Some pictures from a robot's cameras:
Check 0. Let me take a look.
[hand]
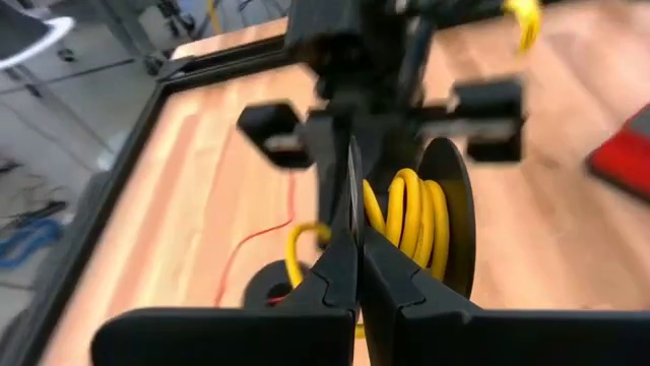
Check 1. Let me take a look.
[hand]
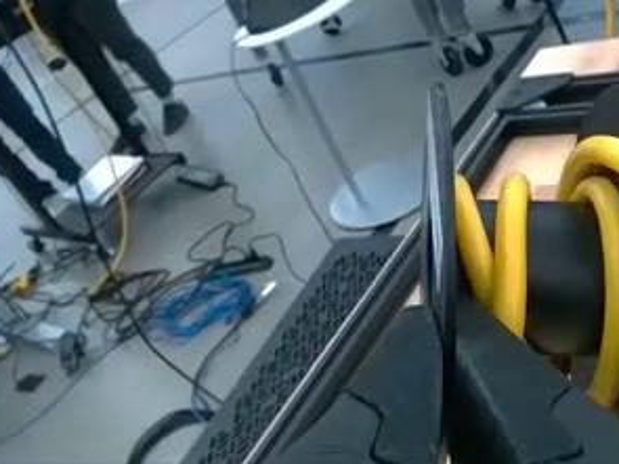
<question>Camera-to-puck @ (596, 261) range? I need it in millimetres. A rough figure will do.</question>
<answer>114 millimetres from the camera.</answer>
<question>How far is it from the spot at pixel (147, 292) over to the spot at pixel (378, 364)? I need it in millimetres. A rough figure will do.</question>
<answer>About 2351 millimetres, straight-line.</answer>
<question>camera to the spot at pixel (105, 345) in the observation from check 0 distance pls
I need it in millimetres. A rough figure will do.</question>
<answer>Estimated at 34 millimetres.</answer>
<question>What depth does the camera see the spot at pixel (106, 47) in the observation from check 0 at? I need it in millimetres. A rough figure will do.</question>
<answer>Maybe 2966 millimetres.</answer>
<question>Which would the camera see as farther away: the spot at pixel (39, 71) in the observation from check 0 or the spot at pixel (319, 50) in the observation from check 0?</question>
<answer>Farther: the spot at pixel (39, 71) in the observation from check 0</answer>
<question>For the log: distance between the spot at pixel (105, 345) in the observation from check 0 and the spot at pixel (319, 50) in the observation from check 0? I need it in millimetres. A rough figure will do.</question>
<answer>Around 173 millimetres.</answer>
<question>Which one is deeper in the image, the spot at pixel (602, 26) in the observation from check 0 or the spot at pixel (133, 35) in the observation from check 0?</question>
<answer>The spot at pixel (133, 35) in the observation from check 0 is more distant.</answer>
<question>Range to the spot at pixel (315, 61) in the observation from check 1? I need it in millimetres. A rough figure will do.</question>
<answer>Somewhere near 3554 millimetres.</answer>
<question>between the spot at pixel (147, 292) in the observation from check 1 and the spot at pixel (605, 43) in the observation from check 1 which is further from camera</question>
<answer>That would be the spot at pixel (147, 292) in the observation from check 1.</answer>
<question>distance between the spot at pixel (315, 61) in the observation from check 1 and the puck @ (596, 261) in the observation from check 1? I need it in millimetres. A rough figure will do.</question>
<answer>About 3554 millimetres, straight-line.</answer>
